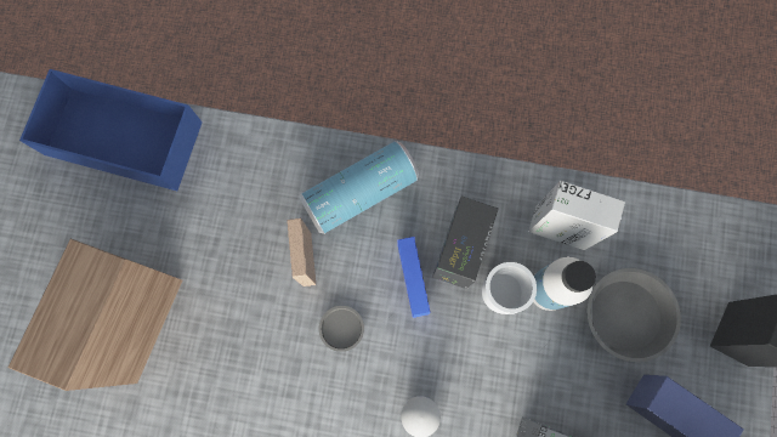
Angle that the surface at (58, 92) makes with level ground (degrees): 90
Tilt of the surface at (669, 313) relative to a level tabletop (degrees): 71
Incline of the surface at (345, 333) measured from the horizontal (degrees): 0
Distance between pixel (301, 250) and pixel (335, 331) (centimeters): 12.0
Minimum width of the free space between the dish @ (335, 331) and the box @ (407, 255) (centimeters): 5.6
